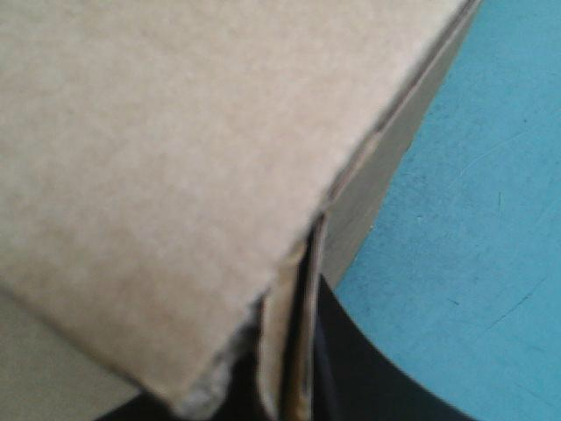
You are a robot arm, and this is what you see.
distance camera pixel (433, 124)
(Unit: metres) No need to be exact.
0.27
distance camera pixel (475, 398)
(Unit: metres) No need to be exact.
0.22
Measure how far pixel (475, 398) and pixel (413, 234) are from each other. (Unit: metres) No need to be exact.
0.09
depth from camera for pixel (413, 234)
(Unit: metres) No need to be exact.
0.25
How far is pixel (530, 122) to pixel (447, 347)? (Unit: metres) No need to be exact.
0.14
What's the distance to pixel (421, 142) from the camera position? (Unit: metres) No need to be exact.
0.27
Pixel (447, 347) and pixel (530, 122): which of them is farther from the lens?
pixel (530, 122)
